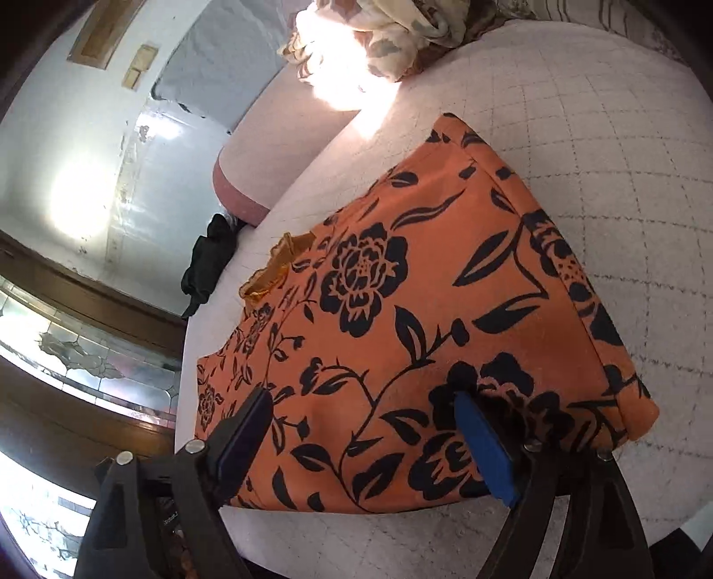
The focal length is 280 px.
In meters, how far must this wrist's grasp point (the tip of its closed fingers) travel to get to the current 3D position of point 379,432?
0.03

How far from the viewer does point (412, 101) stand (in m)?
0.32

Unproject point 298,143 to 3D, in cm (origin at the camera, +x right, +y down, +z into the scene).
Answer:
(-14.7, -39.6, 53.9)

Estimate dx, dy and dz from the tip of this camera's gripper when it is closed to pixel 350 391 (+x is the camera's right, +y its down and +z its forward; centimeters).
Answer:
(-0.8, 0.9, 2.4)

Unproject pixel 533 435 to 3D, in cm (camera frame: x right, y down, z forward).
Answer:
(6.5, 4.6, 8.1)

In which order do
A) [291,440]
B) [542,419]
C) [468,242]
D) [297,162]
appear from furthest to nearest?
1. [297,162]
2. [291,440]
3. [468,242]
4. [542,419]

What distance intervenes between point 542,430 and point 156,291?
1.62m

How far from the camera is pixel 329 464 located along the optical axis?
0.14 metres

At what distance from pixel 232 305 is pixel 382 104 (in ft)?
1.78

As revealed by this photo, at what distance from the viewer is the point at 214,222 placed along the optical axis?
69.8 centimetres

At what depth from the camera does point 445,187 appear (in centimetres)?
15.4

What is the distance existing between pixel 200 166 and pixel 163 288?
2.573ft

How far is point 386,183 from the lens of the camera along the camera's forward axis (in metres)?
0.22

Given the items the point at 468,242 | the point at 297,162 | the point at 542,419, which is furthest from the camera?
the point at 297,162

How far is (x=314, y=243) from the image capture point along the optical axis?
11.38 inches

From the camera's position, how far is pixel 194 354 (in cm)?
76.6

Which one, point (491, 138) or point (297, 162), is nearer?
point (491, 138)

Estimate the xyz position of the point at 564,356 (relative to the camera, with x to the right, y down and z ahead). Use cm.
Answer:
(7.4, 1.6, 7.9)

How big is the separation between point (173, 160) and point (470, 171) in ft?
3.51

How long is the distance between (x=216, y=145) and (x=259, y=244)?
50.8cm

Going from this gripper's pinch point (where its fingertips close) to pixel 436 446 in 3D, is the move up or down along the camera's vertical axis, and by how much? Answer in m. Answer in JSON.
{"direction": "down", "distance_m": 0.025}

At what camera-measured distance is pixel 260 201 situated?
2.114 feet

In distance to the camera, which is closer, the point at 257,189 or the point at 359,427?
the point at 359,427

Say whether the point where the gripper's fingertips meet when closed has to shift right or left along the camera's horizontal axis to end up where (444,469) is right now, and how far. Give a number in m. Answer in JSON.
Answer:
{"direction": "right", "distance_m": 0.036}

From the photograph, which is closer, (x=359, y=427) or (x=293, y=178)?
(x=359, y=427)

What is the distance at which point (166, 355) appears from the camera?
1.11 metres

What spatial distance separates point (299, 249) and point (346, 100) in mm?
409
